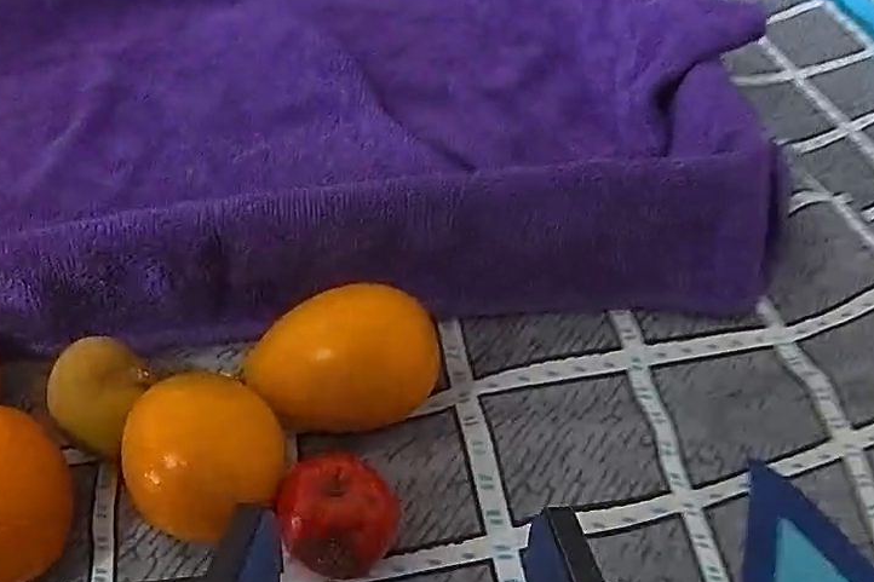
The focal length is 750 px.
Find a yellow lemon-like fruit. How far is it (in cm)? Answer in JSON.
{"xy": [348, 355], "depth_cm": 14.9}
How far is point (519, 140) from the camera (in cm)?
22.0
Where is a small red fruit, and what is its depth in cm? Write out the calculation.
Position in the image: (338, 518)
Edges: (291, 470), (381, 560)
Apparent span = √((381 - 291)² + (560 - 470)²) = 127 px
Actual span ≈ 2.4 cm
Depth = focal length · actual span / apparent span = 750 · 2.4 / 127 = 14.2 cm
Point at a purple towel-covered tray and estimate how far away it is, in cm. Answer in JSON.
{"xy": [269, 119], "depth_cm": 23.5}
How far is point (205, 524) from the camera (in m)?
0.138
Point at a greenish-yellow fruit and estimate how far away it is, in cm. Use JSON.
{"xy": [99, 391], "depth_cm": 15.0}
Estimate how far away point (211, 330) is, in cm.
17.4
